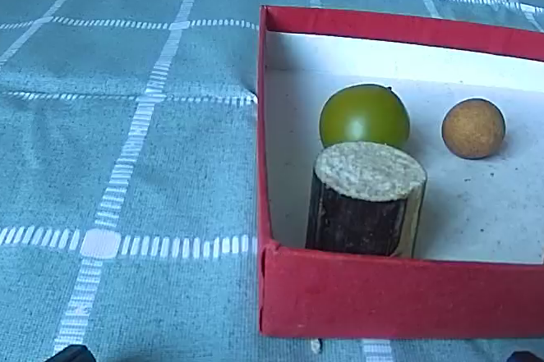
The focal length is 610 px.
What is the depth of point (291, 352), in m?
0.17
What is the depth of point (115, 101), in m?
0.27
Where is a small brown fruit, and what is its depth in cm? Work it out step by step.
Location: (475, 126)
Edge pixels: (473, 98), (473, 158)
Span in the image = 158 - 98 = 60 px
True span ~ 2.5 cm
Distance from the camera = focal length * true span / span in the image = 610 * 2.5 / 60 = 25.4 cm
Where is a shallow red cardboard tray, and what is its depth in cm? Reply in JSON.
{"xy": [311, 293], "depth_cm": 15.8}
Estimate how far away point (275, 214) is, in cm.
21.3
